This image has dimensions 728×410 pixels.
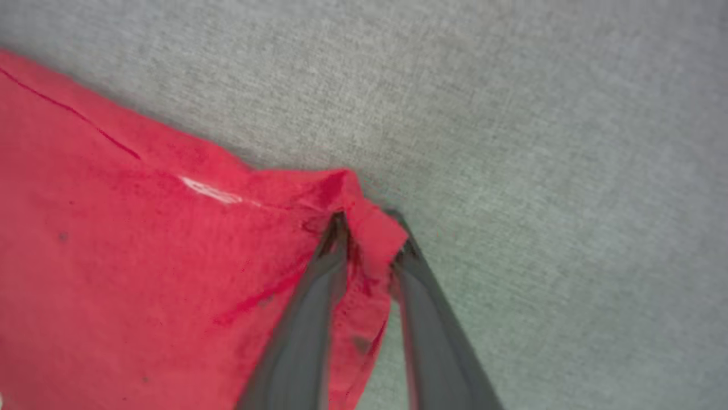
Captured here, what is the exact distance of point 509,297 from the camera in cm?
10.0

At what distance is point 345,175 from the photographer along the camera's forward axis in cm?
9.0

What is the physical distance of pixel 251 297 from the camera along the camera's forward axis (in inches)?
3.78

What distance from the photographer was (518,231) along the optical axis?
0.096m

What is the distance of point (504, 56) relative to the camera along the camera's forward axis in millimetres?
87

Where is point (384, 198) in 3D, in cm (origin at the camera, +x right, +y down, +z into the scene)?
(0.7, -0.1, 9.4)

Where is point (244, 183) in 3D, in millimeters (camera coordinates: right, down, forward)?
(-38, -6, 88)

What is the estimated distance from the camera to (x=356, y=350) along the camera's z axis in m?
0.101

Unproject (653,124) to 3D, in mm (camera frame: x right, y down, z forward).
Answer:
(99, -26, 90)

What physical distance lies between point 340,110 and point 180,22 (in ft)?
0.196

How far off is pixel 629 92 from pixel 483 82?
0.165ft

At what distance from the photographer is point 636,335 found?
10.2 centimetres

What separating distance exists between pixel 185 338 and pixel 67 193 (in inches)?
2.52

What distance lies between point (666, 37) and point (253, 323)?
0.172 m

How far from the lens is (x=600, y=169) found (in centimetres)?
9.2

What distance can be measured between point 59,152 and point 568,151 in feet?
0.555

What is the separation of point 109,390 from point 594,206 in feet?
0.646

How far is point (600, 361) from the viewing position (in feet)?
0.342
